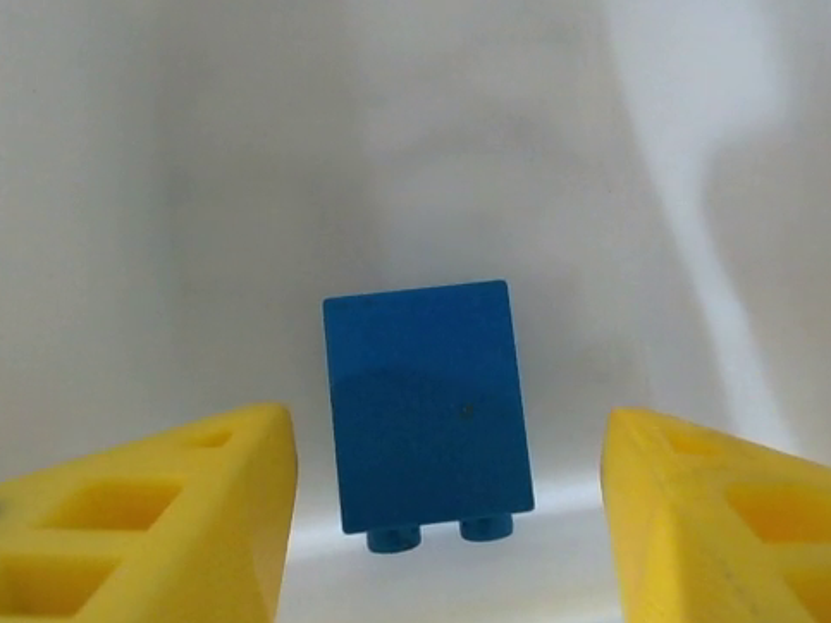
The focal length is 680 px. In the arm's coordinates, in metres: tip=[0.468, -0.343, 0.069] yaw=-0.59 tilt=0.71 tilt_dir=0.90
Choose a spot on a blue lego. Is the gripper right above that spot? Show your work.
Blue lego: pixel (425, 407)
Spot straight below the gripper: (443, 429)
Gap right in the image ~ -0.003 m
Gap up in the image ~ 0.003 m
Image right, in the arm's axes = (cos(yaw), sin(yaw)) = (cos(-0.59), sin(-0.59)) = (0.831, -0.556)
Image up, in the arm's axes = (-sin(yaw), cos(yaw)) = (0.556, 0.831)
Move = gap right * image right + gap up * image up = -0.003 * (0.831, -0.556) + 0.003 * (0.556, 0.831) = (-0.001, 0.004) m
Goal = tip + move = (0.468, -0.343) + (-0.001, 0.004) = (0.467, -0.339) m
Distance to move = sqrt((-0.001)**2 + 0.004**2) = 0.004 m
Lined up (within 0.02 m)? 0.004 < 0.02, so yes
